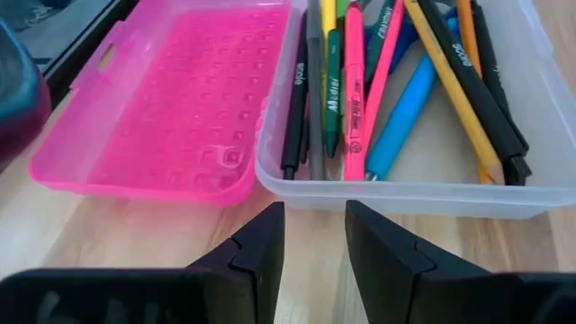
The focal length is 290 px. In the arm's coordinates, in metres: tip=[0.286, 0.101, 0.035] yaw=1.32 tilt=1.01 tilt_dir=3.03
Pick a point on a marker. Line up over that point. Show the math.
Marker: pixel (294, 124)
Spot straight below the gripper: (329, 254)
Gap right in the picture ≈ -0.011 m
Gap up in the picture ≈ 0.066 m
Picture right, in the arm's axes = (cos(yaw), sin(yaw)) = (cos(1.32), sin(1.32)) = (0.248, 0.969)
Picture up, in the arm's axes = (-sin(yaw), cos(yaw)) = (-0.969, 0.248)
Move = gap right × picture right + gap up × picture up = -0.011 × (0.248, 0.969) + 0.066 × (-0.969, 0.248) = (-0.067, 0.006) m
Goal = tip + move = (0.286, 0.101) + (-0.067, 0.006) = (0.219, 0.107) m
Length of the move = √((-0.067)² + 0.006²) = 0.067 m
Lined up before moving (within 0.02 m)? 0.067 ≥ 0.02, so no
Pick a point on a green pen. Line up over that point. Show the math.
Green pen: pixel (333, 76)
Spot straight below the gripper: (329, 254)
Gap right in the picture ≈ 0.013 m
Gap up in the picture ≈ 0.093 m
Picture right, in the arm's axes = (cos(yaw), sin(yaw)) = (cos(1.32), sin(1.32)) = (0.248, 0.969)
Picture up, in the arm's axes = (-sin(yaw), cos(yaw)) = (-0.969, 0.248)
Move = gap right × picture right + gap up × picture up = 0.013 × (0.248, 0.969) + 0.093 × (-0.969, 0.248) = (-0.087, 0.036) m
Goal = tip + move = (0.286, 0.101) + (-0.087, 0.036) = (0.199, 0.137) m
Length of the move = √((-0.087)² + 0.036²) = 0.094 m
Lined up before moving (within 0.02 m)? 0.094 ≥ 0.02, so no
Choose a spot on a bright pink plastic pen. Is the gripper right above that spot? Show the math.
Bright pink plastic pen: pixel (382, 67)
Spot straight below the gripper: (329, 254)
Gap right in the picture ≈ 0.043 m
Gap up in the picture ≈ 0.101 m
Picture right, in the arm's axes = (cos(yaw), sin(yaw)) = (cos(1.32), sin(1.32)) = (0.248, 0.969)
Picture up, in the arm's axes = (-sin(yaw), cos(yaw)) = (-0.969, 0.248)
Move = gap right × picture right + gap up × picture up = 0.043 × (0.248, 0.969) + 0.101 × (-0.969, 0.248) = (-0.087, 0.067) m
Goal = tip + move = (0.286, 0.101) + (-0.087, 0.067) = (0.199, 0.168) m
Length of the move = √((-0.087)² + 0.067²) = 0.110 m
Lined up (within 0.02 m)? 0.110 ≥ 0.02, so no
